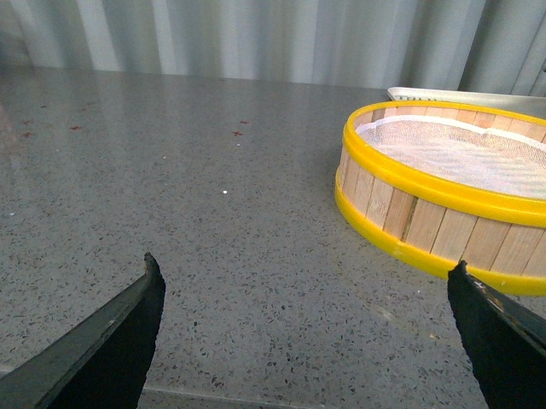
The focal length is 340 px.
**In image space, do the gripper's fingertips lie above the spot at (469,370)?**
yes

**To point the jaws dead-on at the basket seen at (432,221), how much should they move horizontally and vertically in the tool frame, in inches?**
3.7 right; 1.8 down

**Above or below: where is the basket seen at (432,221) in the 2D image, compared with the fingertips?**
above

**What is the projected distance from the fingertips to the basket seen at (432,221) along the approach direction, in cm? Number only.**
10.8

